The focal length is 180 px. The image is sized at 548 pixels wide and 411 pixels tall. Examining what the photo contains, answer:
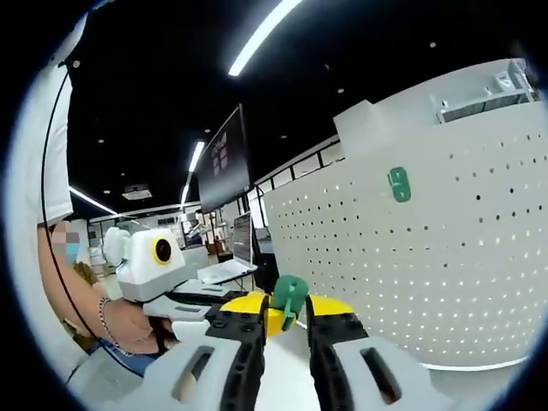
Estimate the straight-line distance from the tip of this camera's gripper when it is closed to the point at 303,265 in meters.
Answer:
0.26

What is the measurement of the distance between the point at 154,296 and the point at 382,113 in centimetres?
309.9

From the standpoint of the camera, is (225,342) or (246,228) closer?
(225,342)

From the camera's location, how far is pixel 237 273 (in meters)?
0.72

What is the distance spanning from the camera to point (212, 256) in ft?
13.45

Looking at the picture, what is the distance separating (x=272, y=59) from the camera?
5.344ft

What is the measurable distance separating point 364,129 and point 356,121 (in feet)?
0.68

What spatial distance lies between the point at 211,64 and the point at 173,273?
2278mm

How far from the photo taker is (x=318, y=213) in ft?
1.06

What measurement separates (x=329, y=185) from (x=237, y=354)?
27.9cm

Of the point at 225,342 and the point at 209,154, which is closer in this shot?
the point at 225,342

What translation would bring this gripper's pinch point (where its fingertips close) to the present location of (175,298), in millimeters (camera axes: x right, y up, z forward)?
(-119, -32, 13)

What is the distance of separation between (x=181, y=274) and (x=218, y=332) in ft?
0.45

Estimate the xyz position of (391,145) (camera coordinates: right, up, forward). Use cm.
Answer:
(14.0, 8.4, 19.6)

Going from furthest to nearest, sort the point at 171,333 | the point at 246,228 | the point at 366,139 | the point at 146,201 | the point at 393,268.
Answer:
the point at 146,201
the point at 366,139
the point at 246,228
the point at 393,268
the point at 171,333

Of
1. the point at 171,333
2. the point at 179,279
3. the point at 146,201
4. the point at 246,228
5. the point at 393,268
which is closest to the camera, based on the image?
the point at 171,333

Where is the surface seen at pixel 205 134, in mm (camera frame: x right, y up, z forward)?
(-1398, 1336, 2782)

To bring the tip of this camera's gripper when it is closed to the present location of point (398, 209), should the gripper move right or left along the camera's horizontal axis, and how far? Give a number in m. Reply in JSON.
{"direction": "right", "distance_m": 0.138}

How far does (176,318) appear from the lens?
0.338ft

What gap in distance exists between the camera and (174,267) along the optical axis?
156 mm

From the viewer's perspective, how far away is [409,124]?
1.92 meters

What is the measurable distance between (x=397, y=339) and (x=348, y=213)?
24.1cm

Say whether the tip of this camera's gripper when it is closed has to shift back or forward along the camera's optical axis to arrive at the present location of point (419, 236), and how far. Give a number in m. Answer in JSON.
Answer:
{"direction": "forward", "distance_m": 0.053}

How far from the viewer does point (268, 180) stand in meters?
5.45

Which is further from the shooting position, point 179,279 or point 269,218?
point 269,218

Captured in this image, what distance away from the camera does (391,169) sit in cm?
20.2

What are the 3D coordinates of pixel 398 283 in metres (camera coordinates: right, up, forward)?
(0.165, -0.106, 0.208)
